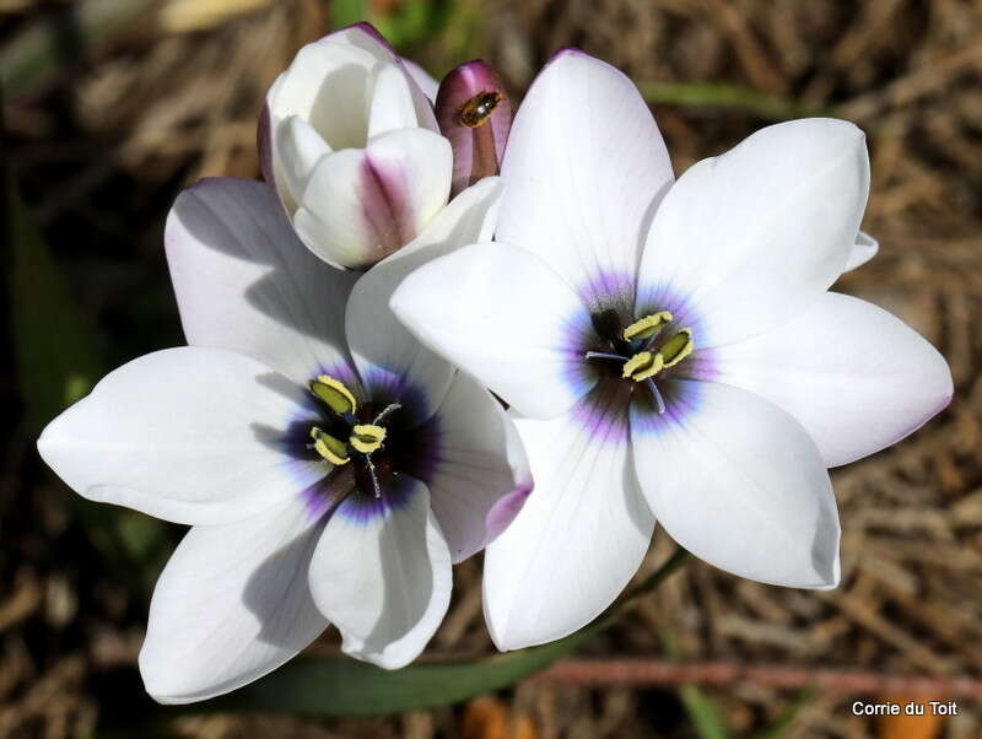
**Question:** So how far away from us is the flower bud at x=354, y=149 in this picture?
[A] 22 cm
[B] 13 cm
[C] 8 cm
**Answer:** B

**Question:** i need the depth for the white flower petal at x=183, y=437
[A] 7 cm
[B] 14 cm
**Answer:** B

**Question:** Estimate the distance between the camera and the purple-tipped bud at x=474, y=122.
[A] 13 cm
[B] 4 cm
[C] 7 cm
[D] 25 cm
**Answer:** A

